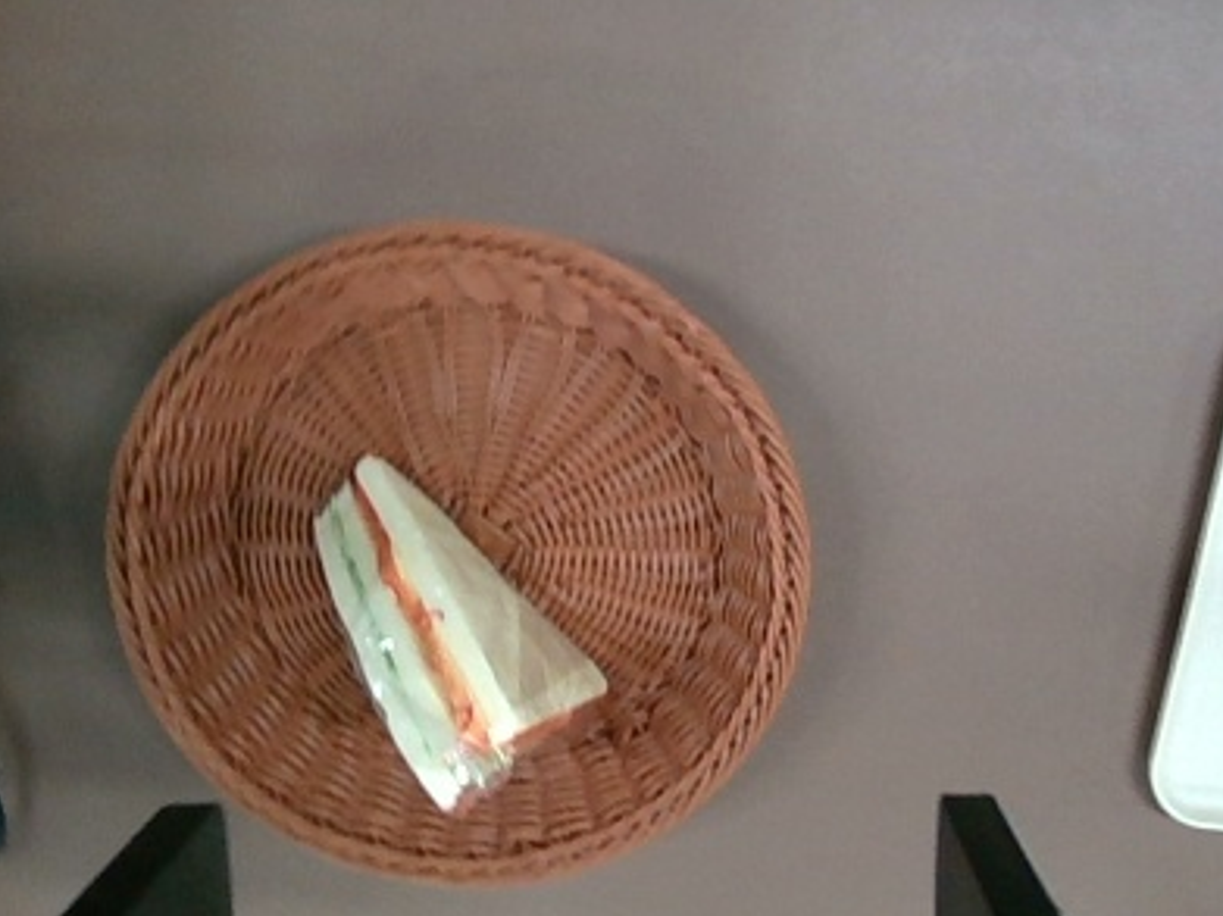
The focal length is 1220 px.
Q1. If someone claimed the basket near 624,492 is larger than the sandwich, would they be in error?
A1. no

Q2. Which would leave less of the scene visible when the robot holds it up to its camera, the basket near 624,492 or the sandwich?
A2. the basket

